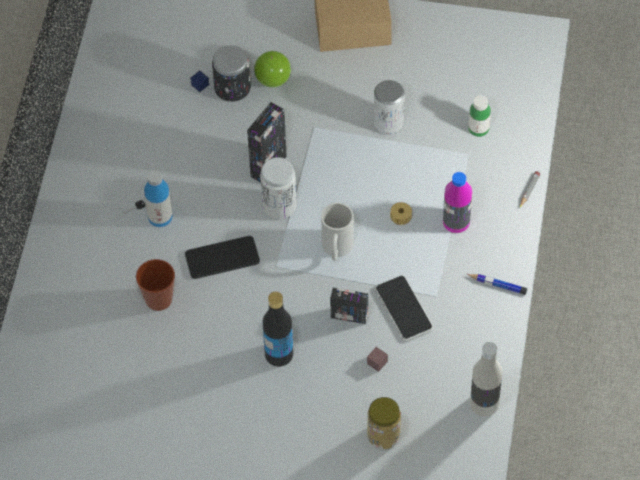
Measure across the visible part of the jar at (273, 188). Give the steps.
True span ≈ 7.2 cm
Edge pixels: (261, 189), (295, 187)
Span in the image = √((295 - 261)² + (189 - 187)²) = 34 px
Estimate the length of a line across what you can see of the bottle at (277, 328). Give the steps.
True span ≈ 5.7 cm
Edge pixels: (263, 329), (291, 328)
Span in the image = √((291 - 263)² + (329 - 328)²) = 28 px
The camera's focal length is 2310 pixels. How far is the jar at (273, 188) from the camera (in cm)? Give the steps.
Distance = focal length · true span / span in the image = 2310 · 7.2 / 34 = 489.2 cm
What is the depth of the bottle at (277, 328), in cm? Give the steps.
Distance = focal length · true span / span in the image = 2310 · 5.7 / 28 = 470.2 cm
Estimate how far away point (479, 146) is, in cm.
507.0
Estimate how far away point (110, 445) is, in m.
4.696
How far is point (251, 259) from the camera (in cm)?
491.6
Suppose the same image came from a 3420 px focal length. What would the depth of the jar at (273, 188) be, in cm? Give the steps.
Distance = focal length · true span / span in the image = 3420 · 7.2 / 34 = 724.2 cm
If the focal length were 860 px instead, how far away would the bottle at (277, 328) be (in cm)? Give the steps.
Distance = focal length · true span / span in the image = 860 · 5.7 / 28 = 175.1 cm
